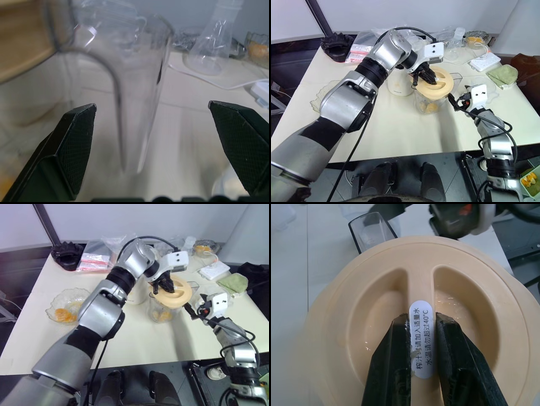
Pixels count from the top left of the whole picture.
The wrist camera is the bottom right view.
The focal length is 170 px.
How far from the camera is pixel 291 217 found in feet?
1.208

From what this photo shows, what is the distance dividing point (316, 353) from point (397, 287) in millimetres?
64

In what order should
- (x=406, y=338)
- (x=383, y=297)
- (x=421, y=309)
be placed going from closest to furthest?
(x=406, y=338) < (x=421, y=309) < (x=383, y=297)

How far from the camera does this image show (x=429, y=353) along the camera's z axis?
0.084m

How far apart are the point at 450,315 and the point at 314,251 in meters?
0.337

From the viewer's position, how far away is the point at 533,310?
9.8cm

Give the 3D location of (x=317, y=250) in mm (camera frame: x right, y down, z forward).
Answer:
(-182, -113, 342)

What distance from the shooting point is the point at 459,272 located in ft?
0.347

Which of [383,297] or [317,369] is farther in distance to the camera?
[383,297]

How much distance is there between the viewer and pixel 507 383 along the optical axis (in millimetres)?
85

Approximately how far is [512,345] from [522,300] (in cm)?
2.9

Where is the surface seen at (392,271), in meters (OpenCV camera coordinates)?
(-0.008, -0.021, 0.106)

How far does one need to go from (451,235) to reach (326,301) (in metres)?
0.132

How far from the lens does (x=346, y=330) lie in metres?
0.096

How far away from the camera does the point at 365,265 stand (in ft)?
0.360

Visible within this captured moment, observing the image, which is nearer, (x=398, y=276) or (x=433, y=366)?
(x=433, y=366)

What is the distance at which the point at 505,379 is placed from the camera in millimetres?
86
